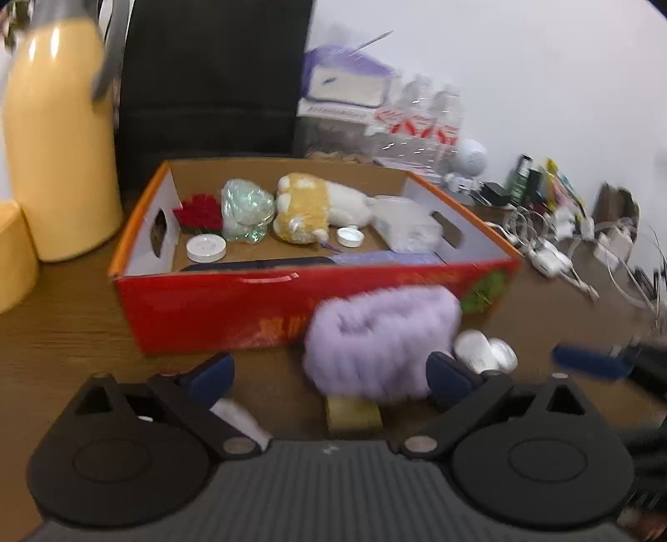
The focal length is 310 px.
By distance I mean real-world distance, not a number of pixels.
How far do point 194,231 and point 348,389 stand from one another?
240mm

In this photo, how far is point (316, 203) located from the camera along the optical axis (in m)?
0.323

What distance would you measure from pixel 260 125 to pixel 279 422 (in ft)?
1.189

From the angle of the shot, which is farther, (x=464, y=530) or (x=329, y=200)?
(x=329, y=200)

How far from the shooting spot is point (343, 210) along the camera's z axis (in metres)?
0.360

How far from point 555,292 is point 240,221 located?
1.399 ft

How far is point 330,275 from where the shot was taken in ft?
0.614

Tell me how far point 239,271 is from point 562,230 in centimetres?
71.1

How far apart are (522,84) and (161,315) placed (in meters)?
0.783

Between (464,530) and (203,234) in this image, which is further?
(203,234)

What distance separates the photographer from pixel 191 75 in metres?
0.311

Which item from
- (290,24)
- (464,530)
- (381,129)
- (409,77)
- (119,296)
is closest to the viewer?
(464,530)

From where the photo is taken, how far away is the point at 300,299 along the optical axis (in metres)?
0.192

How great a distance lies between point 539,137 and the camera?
59.5 centimetres

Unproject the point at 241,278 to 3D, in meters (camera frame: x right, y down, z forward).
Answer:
(-0.050, 0.000, 0.169)

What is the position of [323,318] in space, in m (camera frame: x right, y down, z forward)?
(-0.004, 0.023, 0.175)

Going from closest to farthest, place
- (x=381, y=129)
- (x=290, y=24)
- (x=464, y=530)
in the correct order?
(x=464, y=530) → (x=290, y=24) → (x=381, y=129)

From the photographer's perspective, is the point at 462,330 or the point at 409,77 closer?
the point at 462,330

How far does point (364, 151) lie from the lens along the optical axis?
0.425 m

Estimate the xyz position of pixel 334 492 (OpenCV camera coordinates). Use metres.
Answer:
(0.001, 0.038, 0.046)

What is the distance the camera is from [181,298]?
0.536ft

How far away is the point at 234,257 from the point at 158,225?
0.269 ft

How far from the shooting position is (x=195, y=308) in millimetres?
171
